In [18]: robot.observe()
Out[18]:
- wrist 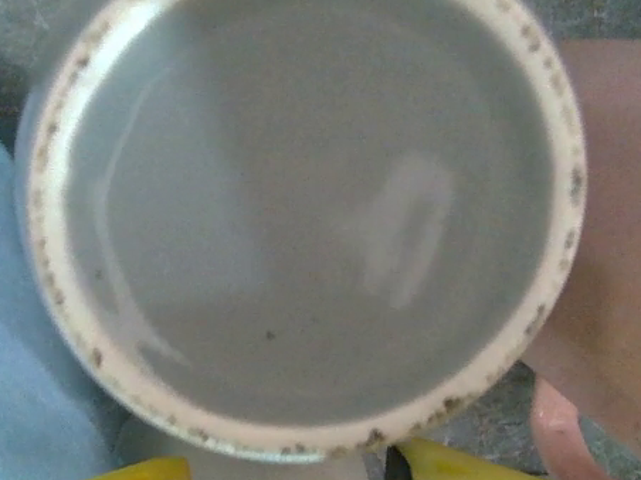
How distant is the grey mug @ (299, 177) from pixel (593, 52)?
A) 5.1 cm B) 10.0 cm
B
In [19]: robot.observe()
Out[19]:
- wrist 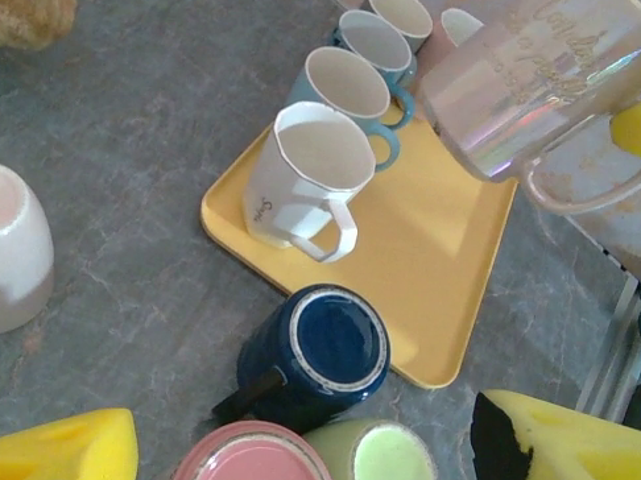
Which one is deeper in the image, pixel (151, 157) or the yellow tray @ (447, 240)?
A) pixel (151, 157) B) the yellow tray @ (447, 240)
B
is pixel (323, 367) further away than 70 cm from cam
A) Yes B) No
B
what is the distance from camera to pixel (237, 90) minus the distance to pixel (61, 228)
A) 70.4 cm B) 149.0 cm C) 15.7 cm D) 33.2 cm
C
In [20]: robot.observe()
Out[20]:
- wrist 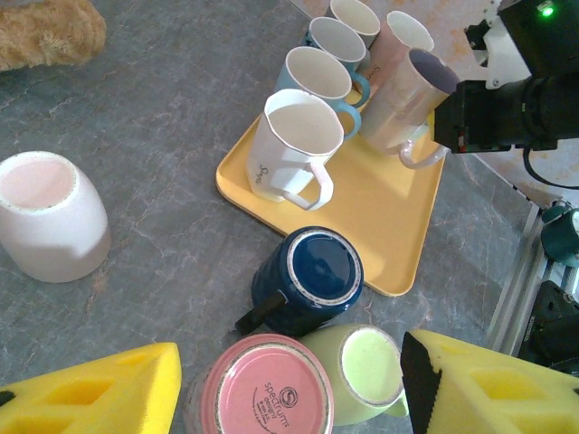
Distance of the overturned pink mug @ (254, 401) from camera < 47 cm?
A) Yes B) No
A
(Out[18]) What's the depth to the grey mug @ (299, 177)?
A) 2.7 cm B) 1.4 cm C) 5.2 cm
C
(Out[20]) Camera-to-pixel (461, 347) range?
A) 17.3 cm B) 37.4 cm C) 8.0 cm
C
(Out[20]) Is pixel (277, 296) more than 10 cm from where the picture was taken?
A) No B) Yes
B
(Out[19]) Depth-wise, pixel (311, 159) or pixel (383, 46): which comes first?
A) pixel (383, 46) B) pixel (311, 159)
B
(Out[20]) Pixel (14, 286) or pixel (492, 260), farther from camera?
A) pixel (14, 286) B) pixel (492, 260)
B
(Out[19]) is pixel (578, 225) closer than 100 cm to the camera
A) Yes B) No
A
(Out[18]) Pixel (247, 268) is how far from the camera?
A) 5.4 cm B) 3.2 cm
A
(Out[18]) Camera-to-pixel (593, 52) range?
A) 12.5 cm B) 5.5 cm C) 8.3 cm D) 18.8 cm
A
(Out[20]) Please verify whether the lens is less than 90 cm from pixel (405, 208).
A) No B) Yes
B
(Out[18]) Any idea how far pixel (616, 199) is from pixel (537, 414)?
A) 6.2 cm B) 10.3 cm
B
